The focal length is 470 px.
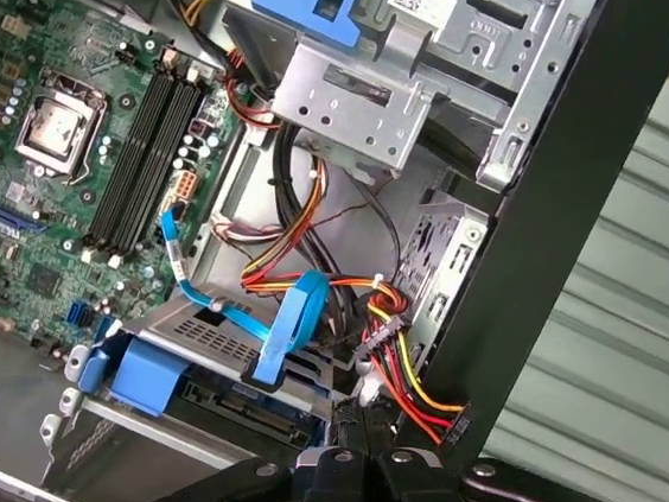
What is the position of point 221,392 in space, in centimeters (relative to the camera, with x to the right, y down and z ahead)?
(-5.2, 6.5, 21.7)

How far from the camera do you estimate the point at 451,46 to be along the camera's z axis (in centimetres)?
19.2

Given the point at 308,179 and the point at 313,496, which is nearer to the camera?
the point at 313,496

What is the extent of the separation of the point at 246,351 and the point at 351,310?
7.4cm

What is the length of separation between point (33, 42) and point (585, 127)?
14.42 inches

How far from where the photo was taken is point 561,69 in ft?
0.61

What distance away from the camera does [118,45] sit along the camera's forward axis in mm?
335

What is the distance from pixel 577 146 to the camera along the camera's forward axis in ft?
0.60

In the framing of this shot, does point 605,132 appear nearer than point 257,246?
Yes

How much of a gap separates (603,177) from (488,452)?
0.894 ft

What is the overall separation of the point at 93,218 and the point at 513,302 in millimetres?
299

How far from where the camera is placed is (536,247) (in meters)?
0.19

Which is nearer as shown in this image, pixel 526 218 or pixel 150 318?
pixel 526 218

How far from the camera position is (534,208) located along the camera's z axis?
18.6 cm

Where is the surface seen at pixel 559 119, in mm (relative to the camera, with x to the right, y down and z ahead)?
(88, -52, 183)

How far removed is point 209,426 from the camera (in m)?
0.22

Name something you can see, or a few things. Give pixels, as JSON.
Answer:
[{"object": "flat blue ribbon cable", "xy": [291, 318]}]

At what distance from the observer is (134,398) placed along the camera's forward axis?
21.0 centimetres
